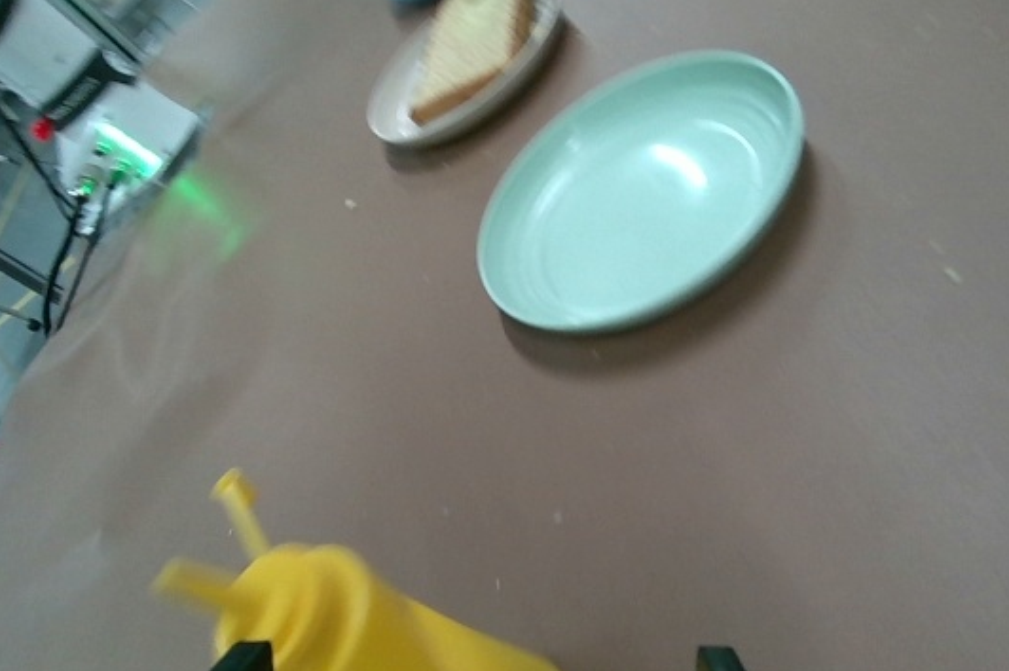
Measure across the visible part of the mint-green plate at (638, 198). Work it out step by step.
Actual size ~ 19.3 cm
Opposite edges: (498, 302), (789, 84)
Apparent size = sqrt((789 - 498)**2 + (302 - 84)**2) = 364 px
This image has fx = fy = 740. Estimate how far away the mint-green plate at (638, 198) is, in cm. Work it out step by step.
Depth = focal length * actual size / apparent size = 740 * 19.3 / 364 = 39.2 cm
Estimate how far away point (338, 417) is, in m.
0.494
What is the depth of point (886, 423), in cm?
28.9
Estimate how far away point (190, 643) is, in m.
0.456
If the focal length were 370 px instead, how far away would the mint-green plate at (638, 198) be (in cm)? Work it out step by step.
Depth = focal length * actual size / apparent size = 370 * 19.3 / 364 = 19.6 cm
